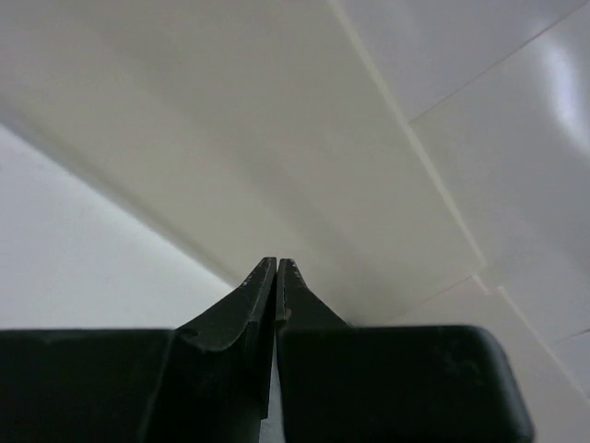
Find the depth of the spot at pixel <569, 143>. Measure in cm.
73.4 centimetres
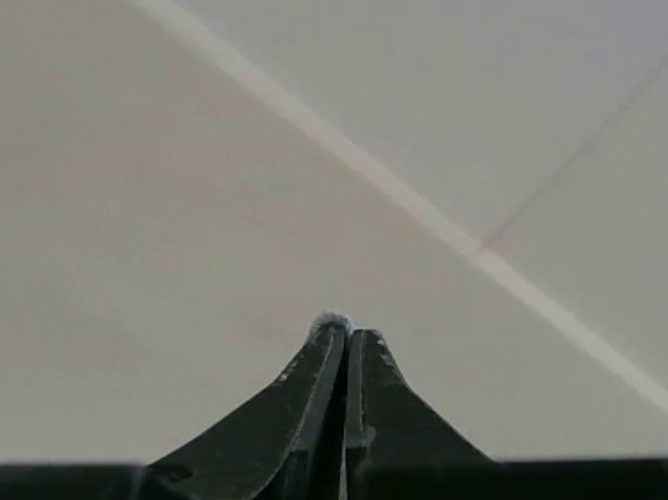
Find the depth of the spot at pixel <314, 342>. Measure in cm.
13.3 centimetres
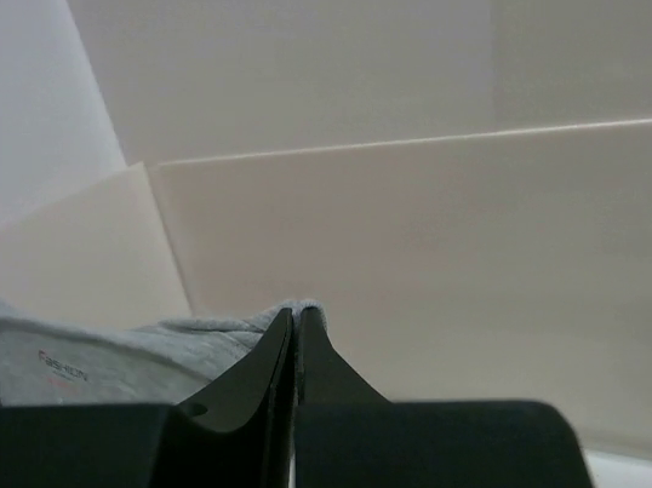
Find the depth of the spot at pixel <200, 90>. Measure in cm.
78.0 centimetres
